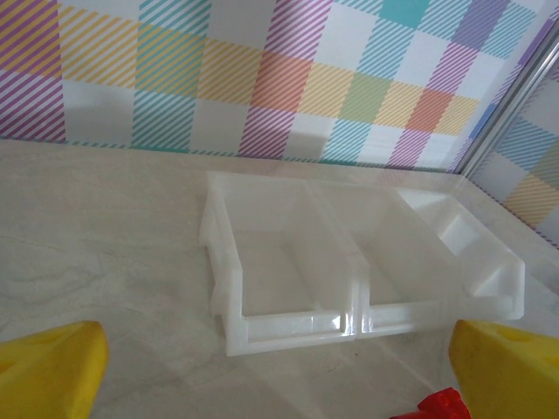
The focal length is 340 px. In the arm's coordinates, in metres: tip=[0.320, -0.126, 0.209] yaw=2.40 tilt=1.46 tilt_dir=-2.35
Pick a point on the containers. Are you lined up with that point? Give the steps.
Containers: at (349, 263)
Going straight down, the gripper lands: below the image
Error right in the image ≈ 0.101 m
Error up in the image ≈ 0.175 m
Image right, in the arm's axes = (cos(yaw), sin(yaw)) = (cos(2.40), sin(2.40)) = (-0.737, 0.675)
Image up, in the arm's axes = (-sin(yaw), cos(yaw)) = (-0.675, -0.737)
Move = error right * image right + error up * image up = 0.101 * (-0.737, 0.675) + 0.175 * (-0.675, -0.737) = (-0.193, -0.061) m
Goal = tip + move = (0.320, -0.126) + (-0.193, -0.061) = (0.127, -0.187) m
Length of the move = sqrt((-0.193)^2 + (-0.061)^2) = 0.202 m
Lined up (within 0.02 m)? 0.202 >= 0.02, so no
